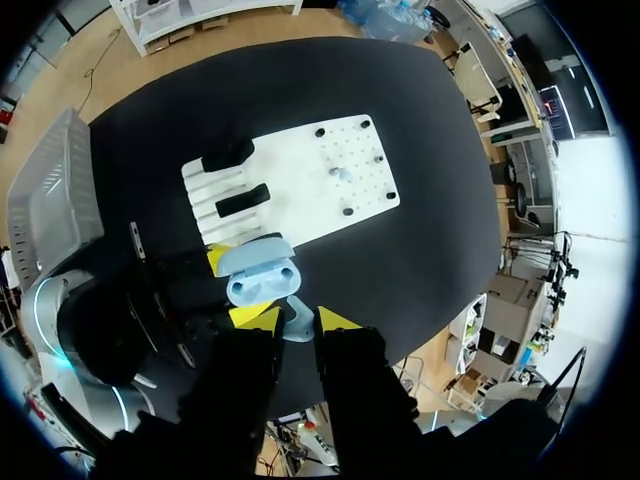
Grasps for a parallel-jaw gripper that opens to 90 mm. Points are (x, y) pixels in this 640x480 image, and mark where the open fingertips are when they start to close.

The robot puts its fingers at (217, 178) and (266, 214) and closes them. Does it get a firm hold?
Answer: No

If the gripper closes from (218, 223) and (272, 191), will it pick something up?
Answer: No

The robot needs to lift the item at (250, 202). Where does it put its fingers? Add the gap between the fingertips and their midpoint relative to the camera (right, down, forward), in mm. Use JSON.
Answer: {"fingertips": [[212, 206], [272, 191]], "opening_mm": 80, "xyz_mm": [-81, -43, 254]}

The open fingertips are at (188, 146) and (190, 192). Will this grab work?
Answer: No

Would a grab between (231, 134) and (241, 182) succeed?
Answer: Yes

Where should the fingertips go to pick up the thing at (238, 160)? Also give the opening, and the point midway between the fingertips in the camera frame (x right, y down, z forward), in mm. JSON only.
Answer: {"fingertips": [[225, 144], [233, 176]], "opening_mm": 46, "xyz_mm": [-100, -94, 247]}

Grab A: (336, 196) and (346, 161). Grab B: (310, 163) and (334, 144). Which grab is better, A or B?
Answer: A

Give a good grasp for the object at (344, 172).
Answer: [[337, 190], [345, 167]]

